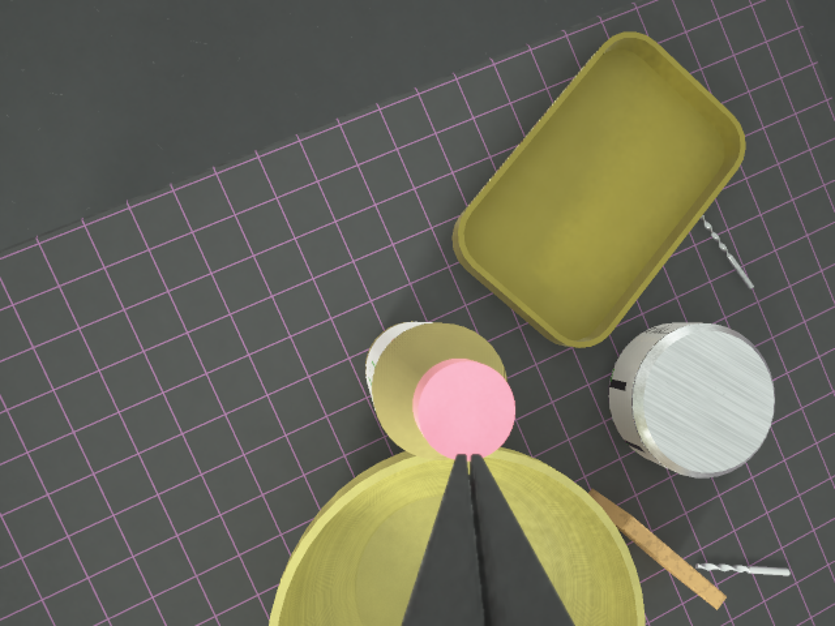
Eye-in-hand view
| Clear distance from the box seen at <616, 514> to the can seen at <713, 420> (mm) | 33 |
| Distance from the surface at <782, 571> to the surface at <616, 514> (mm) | 138 |
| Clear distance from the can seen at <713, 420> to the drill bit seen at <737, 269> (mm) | 39 |
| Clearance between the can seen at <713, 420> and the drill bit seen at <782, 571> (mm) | 61 |
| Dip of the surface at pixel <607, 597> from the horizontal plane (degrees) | 70 |
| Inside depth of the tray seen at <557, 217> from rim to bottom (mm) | 13 |
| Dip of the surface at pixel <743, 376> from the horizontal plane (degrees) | 0 |
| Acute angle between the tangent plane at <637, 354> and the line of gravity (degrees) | 0 |
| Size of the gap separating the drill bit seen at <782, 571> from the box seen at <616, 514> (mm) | 14 |
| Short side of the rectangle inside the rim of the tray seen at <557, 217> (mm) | 101 |
